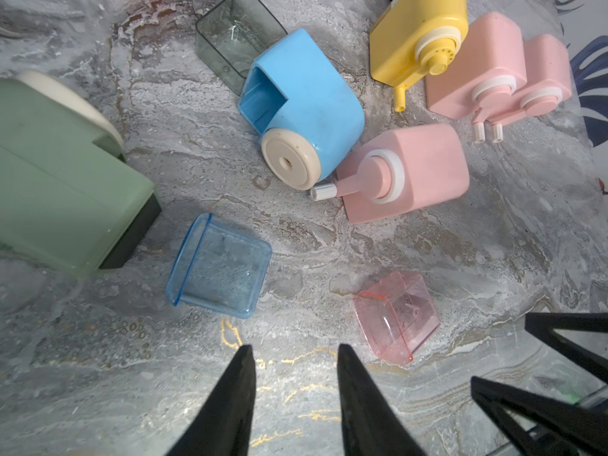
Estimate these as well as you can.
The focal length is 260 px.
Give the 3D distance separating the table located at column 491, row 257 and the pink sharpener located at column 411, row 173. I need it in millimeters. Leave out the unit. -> 224
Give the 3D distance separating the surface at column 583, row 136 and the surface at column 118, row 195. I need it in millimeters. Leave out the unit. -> 712
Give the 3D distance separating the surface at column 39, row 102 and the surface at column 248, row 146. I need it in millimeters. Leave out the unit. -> 119
